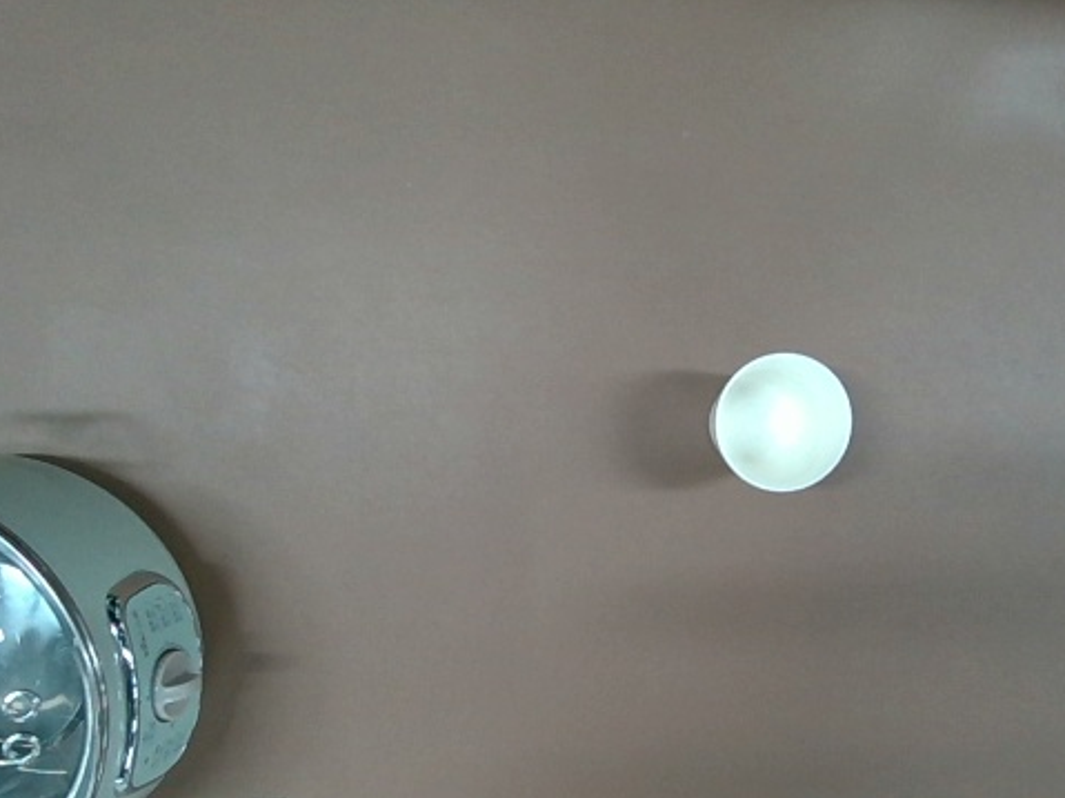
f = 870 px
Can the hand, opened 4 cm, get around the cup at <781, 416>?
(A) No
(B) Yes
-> (A) No
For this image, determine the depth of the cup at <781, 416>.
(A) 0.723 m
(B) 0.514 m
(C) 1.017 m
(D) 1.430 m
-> (B) 0.514 m
